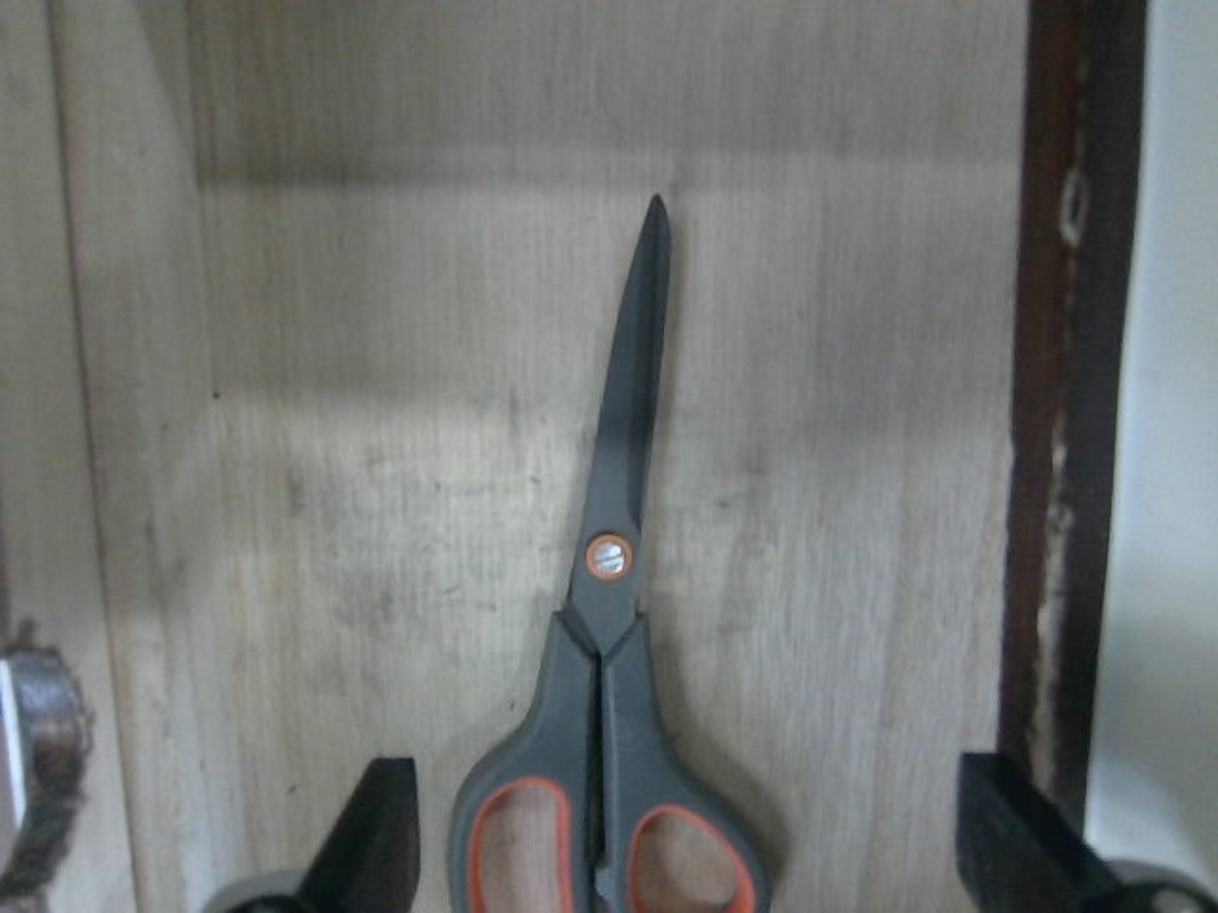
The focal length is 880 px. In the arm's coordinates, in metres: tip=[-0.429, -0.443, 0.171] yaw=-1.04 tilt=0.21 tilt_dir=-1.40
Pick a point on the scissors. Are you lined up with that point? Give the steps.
Scissors: pixel (590, 742)
Spot straight below the gripper: (629, 673)
Offset right in the picture ≈ -0.009 m
Offset up in the picture ≈ -0.018 m
Picture right, in the arm's axes = (cos(yaw), sin(yaw)) = (cos(-1.04), sin(-1.04)) = (0.506, -0.862)
Picture up, in the arm's axes = (-sin(yaw), cos(yaw)) = (0.862, 0.506)
Move = offset right * picture right + offset up * picture up = -0.009 * (0.506, -0.862) + (-0.018) * (0.862, 0.506) = (-0.020, -0.001) m
New position = tip + move = (-0.429, -0.443) + (-0.020, -0.001) = (-0.449, -0.444) m
Distance to move = sqrt((-0.020)^2 + (-0.001)^2) = 0.02002 m
Lined up (within 0.02 m)? 0.02002 >= 0.02, so no
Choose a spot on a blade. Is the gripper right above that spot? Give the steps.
Blade: pixel (602, 603)
Spot straight below the gripper: (629, 673)
Offset right in the picture ≈ -0.007 m
Offset up in the picture ≈ 0.017 m
Picture right, in the arm's axes = (cos(yaw), sin(yaw)) = (cos(-1.04), sin(-1.04)) = (0.506, -0.862)
Picture up, in the arm's axes = (-sin(yaw), cos(yaw)) = (0.862, 0.506)
Move = offset right * picture right + offset up * picture up = -0.007 * (0.506, -0.862) + 0.017 * (0.862, 0.506) = (0.011, 0.015) m
New position = tip + move = (-0.429, -0.443) + (0.011, 0.015) = (-0.418, -0.428) m
Distance to move = sqrt(0.011^2 + 0.015^2) = 0.019 m
Lined up (within 0.02 m)? 0.019 < 0.02, so yes
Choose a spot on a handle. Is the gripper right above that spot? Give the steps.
Handle: pixel (547, 752)
Spot straight below the gripper: (629, 673)
Offset right in the picture ≈ -0.020 m
Offset up in the picture ≈ -0.018 m
Picture right, in the arm's axes = (cos(yaw), sin(yaw)) = (cos(-1.04), sin(-1.04)) = (0.506, -0.862)
Picture up, in the arm's axes = (-sin(yaw), cos(yaw)) = (0.862, 0.506)
Move = offset right * picture right + offset up * picture up = -0.020 * (0.506, -0.862) + (-0.018) * (0.862, 0.506) = (-0.026, 0.008) m
New position = tip + move = (-0.429, -0.443) + (-0.026, 0.008) = (-0.455, -0.435) m
Distance to move = sqrt((-0.026)^2 + 0.008^2) = 0.027 m
Lined up (within 0.02 m)? 0.027 >= 0.02, so no
